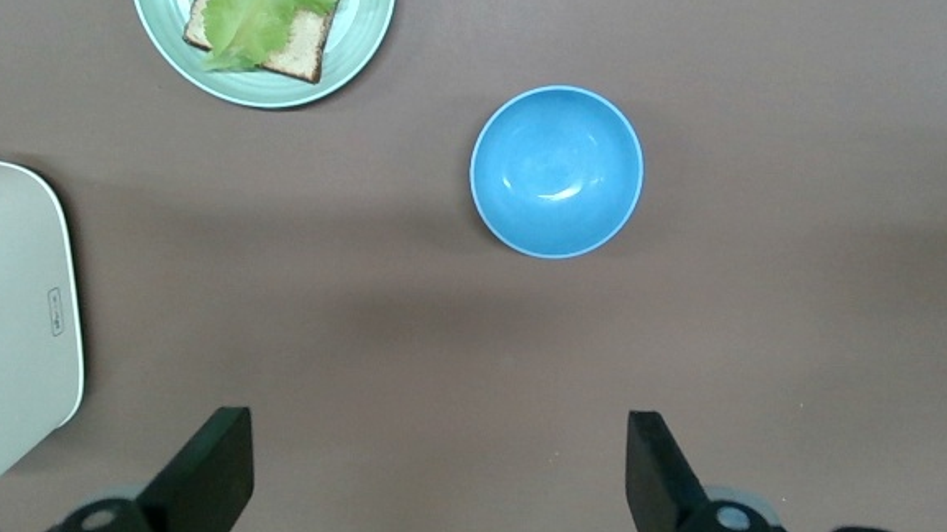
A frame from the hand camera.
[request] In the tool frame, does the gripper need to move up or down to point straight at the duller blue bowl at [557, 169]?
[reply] Up.
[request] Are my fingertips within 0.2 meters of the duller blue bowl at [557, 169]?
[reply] No.
